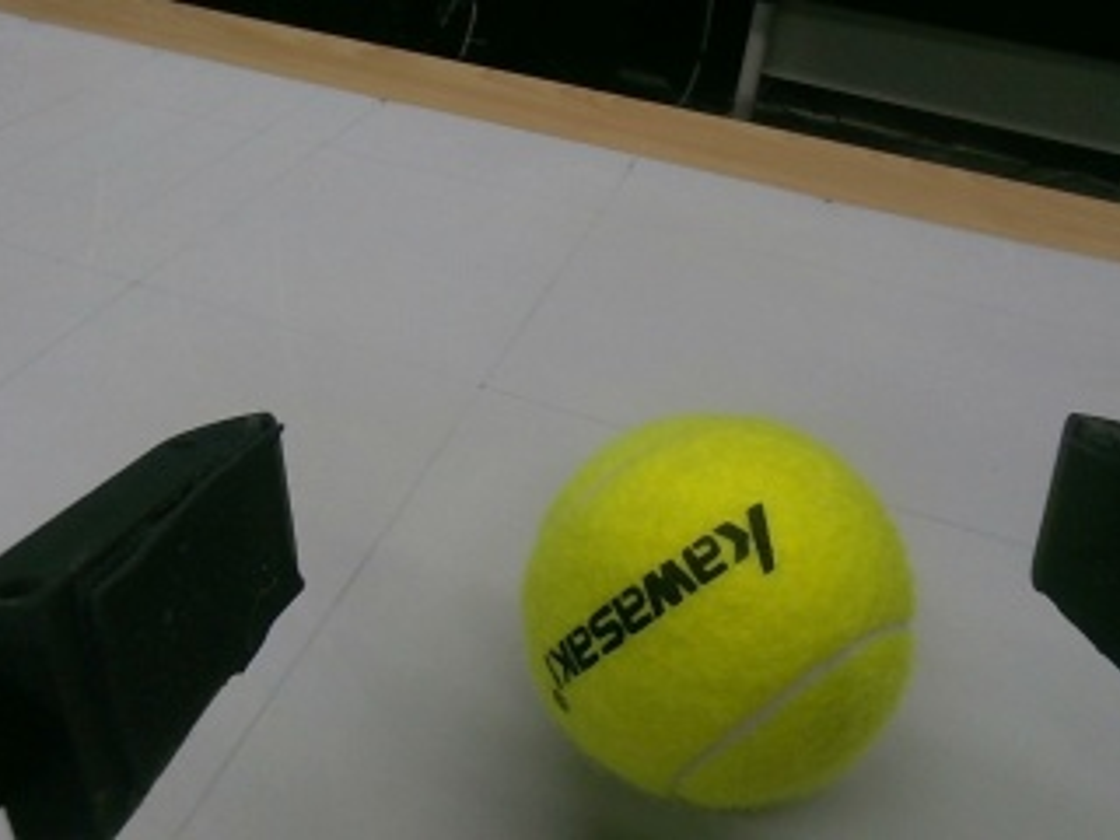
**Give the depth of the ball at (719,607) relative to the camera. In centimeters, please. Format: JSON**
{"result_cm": 10.5}

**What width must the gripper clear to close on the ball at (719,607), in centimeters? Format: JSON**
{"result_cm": 6.2}

